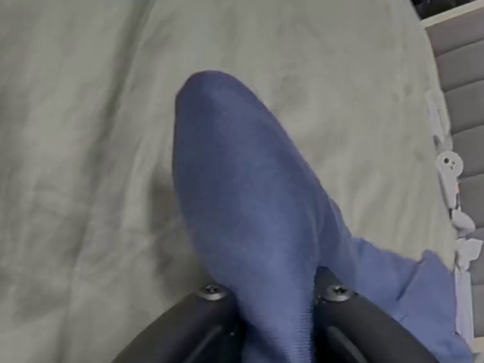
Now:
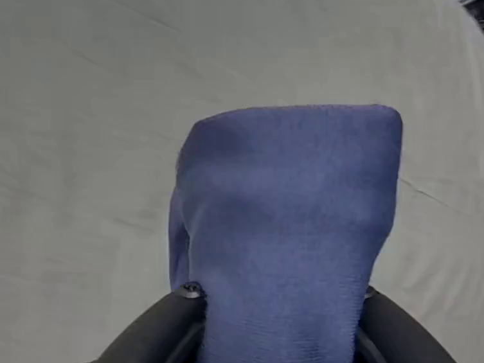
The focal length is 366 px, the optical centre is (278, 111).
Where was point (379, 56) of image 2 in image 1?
out of view
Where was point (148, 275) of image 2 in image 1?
out of view
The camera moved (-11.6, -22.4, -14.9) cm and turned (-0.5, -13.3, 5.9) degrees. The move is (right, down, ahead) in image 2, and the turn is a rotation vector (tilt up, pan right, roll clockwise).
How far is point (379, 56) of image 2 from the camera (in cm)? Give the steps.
In image 1: out of view, so can't triangulate
Depth by eye ≈ 49.2 cm
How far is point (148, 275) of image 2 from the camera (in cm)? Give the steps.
In image 1: out of view, so can't triangulate
Depth by eye ≈ 19.7 cm
